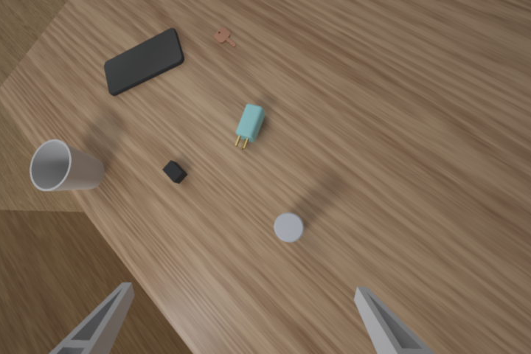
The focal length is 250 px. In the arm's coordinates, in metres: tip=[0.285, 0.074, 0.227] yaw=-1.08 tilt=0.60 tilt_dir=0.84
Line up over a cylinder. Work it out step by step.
Cylinder: at (288, 227)
Spot straight below the gripper: (284, 239)
Error right in the picture: about 0.009 m
Error up in the picture: about 0.020 m
Picture right, in the arm's axes = (cos(yaw), sin(yaw)) = (cos(-1.08), sin(-1.08)) = (0.471, -0.882)
Picture up, in the arm's axes = (-sin(yaw), cos(yaw)) = (0.882, 0.471)
Move = error right * picture right + error up * picture up = 0.009 * (0.471, -0.882) + 0.020 * (0.882, 0.471) = (0.022, 0.001) m
Goal = tip + move = (0.285, 0.074) + (0.022, 0.001) = (0.307, 0.075) m
Distance to move = sqrt(0.022^2 + 0.001^2) = 0.022 m
Already lined up (within 0.02 m)? 0.022 >= 0.02, so no
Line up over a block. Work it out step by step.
Block: at (175, 172)
Spot straight below the gripper: (284, 239)
Error right in the picture: about -0.160 m
Error up in the picture: about 0.097 m
Picture right, in the arm's axes = (cos(yaw), sin(yaw)) = (cos(-1.08), sin(-1.08)) = (0.471, -0.882)
Picture up, in the arm's axes = (-sin(yaw), cos(yaw)) = (0.882, 0.471)
Move = error right * picture right + error up * picture up = -0.160 * (0.471, -0.882) + 0.097 * (0.882, 0.471) = (0.010, 0.187) m
Goal = tip + move = (0.285, 0.074) + (0.010, 0.187) = (0.295, 0.261) m
Distance to move = sqrt(0.010^2 + 0.187^2) = 0.187 m
Already lined up (within 0.02 m)? 0.187 >= 0.02, so no
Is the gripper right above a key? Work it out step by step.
Key: at (223, 36)
Spot straight below the gripper: (284, 239)
Error right in the picture: about -0.091 m
Error up in the picture: about 0.325 m
Picture right, in the arm's axes = (cos(yaw), sin(yaw)) = (cos(-1.08), sin(-1.08)) = (0.471, -0.882)
Picture up, in the arm's axes = (-sin(yaw), cos(yaw)) = (0.882, 0.471)
Move = error right * picture right + error up * picture up = -0.091 * (0.471, -0.882) + 0.325 * (0.882, 0.471) = (0.244, 0.233) m
Goal = tip + move = (0.285, 0.074) + (0.244, 0.233) = (0.529, 0.307) m
Distance to move = sqrt(0.244^2 + 0.233^2) = 0.337 m
Lined up (within 0.02 m)? 0.337 >= 0.02, so no
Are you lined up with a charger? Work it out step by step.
Charger: at (250, 124)
Spot straight below the gripper: (284, 239)
Error right in the picture: about -0.042 m
Error up in the picture: about 0.159 m
Picture right, in the arm's axes = (cos(yaw), sin(yaw)) = (cos(-1.08), sin(-1.08)) = (0.471, -0.882)
Picture up, in the arm's axes = (-sin(yaw), cos(yaw)) = (0.882, 0.471)
Move = error right * picture right + error up * picture up = -0.042 * (0.471, -0.882) + 0.159 * (0.882, 0.471) = (0.120, 0.112) m
Goal = tip + move = (0.285, 0.074) + (0.120, 0.112) = (0.405, 0.186) m
Distance to move = sqrt(0.120^2 + 0.112^2) = 0.164 m
Lined up (within 0.02 m)? 0.164 >= 0.02, so no
